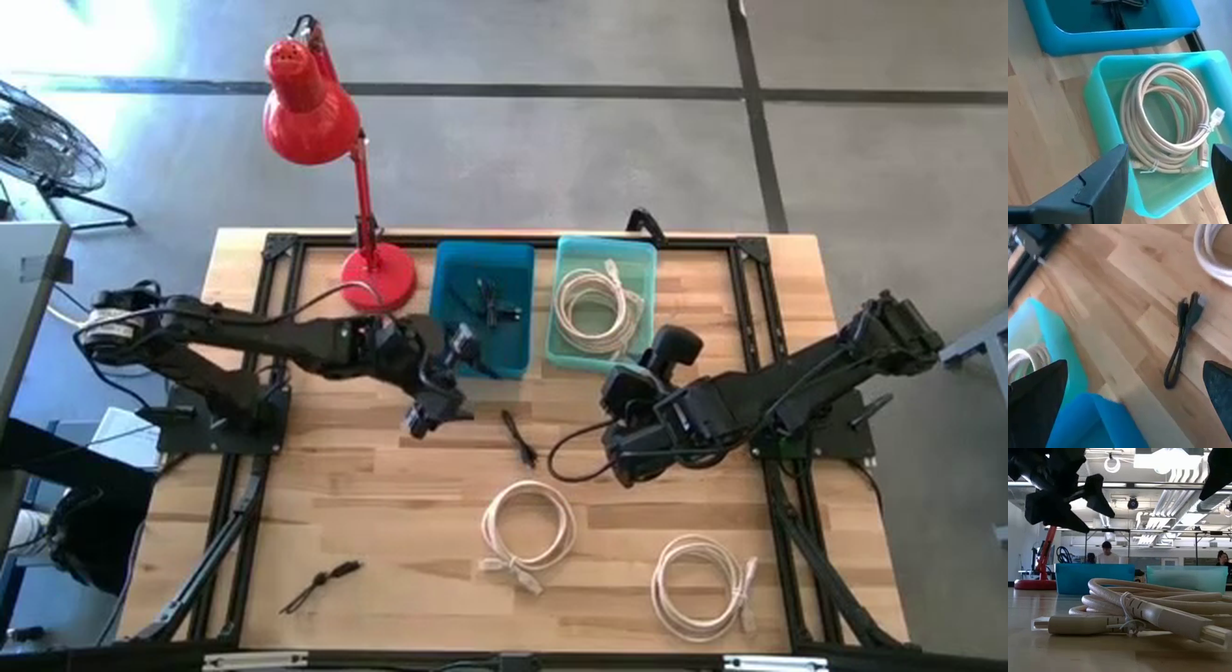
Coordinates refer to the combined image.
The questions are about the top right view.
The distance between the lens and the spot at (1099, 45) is 12.9 inches.
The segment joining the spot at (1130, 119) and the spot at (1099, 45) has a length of 4.2 inches.
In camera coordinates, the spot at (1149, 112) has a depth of 14.8 inches.
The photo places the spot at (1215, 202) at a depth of 15.3 inches.
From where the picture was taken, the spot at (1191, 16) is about 15.9 inches away.
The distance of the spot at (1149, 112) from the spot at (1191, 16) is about 7.2 inches.
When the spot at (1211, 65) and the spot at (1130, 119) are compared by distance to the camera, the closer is the spot at (1130, 119).
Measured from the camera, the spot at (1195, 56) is 14.8 inches away.
